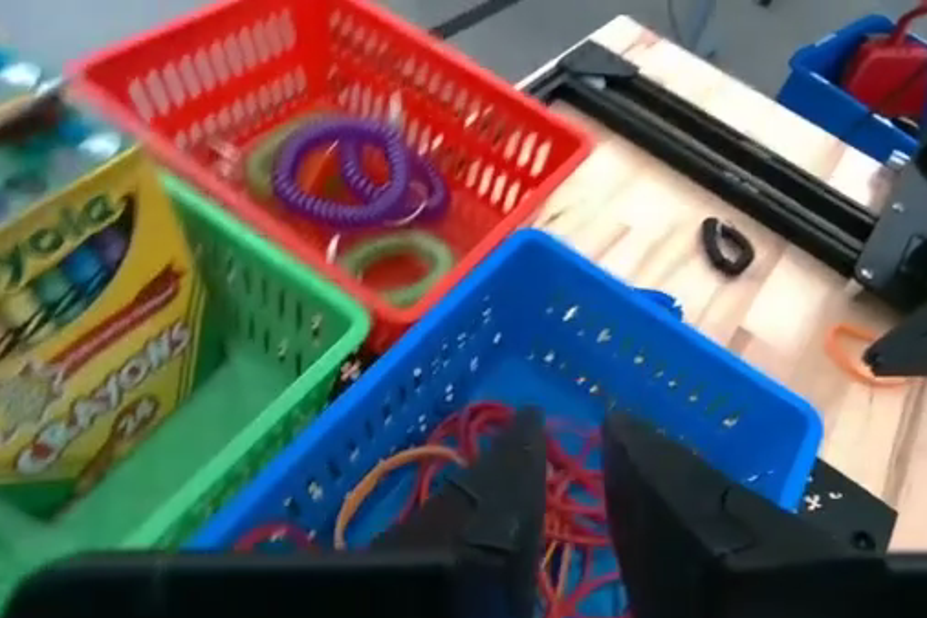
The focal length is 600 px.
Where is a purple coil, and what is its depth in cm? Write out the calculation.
Position in the image: (389, 208)
Endpoints: (273, 174), (409, 174)
Apparent span = 409 - 273 = 136 px
Real span ≈ 5.1 cm
Depth = focal length · real span / apparent span = 600 · 5.1 / 136 = 22.5 cm
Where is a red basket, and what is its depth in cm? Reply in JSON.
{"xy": [253, 63], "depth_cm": 24.9}
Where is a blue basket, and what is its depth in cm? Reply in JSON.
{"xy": [812, 94], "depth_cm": 164.7}
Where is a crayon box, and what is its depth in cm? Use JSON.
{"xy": [66, 294], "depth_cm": 13.6}
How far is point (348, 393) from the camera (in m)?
0.153
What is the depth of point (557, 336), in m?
0.214
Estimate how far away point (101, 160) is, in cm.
12.6
